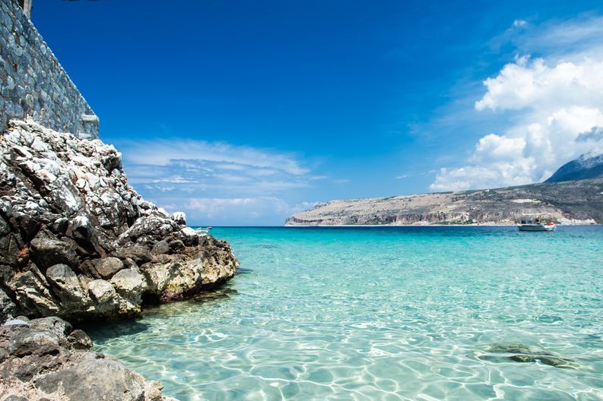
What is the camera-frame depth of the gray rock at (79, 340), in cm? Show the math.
Edges: (67, 339), (90, 339)
Real span parallel to the image plane ≈ 27.6 cm
Span in the image = 90 − 67 = 23 px
Focal length ≈ 360 px
Depth = focal length × real span / span in the image = 360 × 27.6 / 23 = 432.0 cm
